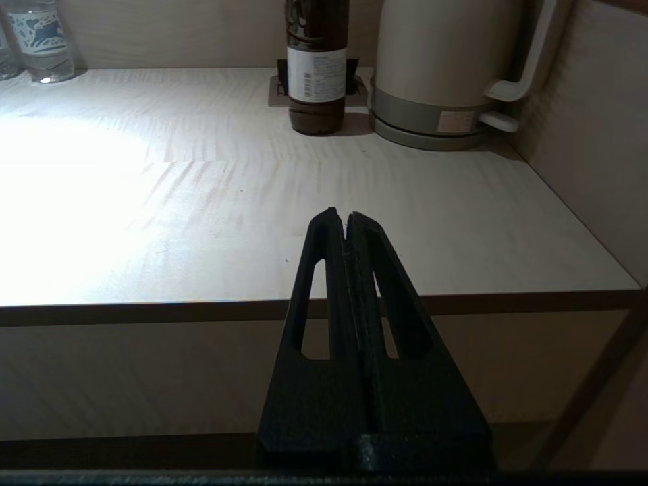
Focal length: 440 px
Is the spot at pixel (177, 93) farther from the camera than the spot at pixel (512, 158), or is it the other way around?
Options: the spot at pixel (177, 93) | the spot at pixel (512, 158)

the spot at pixel (177, 93)

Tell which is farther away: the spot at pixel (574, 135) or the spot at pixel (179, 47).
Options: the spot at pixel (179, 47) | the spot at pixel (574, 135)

the spot at pixel (179, 47)

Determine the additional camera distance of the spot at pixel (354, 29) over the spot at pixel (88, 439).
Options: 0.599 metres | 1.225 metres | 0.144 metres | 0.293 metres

0.293 metres

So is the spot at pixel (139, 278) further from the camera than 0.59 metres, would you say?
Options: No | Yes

No

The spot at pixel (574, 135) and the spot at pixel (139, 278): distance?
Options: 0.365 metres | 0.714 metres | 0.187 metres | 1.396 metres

0.365 metres

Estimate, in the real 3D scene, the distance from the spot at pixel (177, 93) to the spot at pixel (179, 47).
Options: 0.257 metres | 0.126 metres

0.126 metres

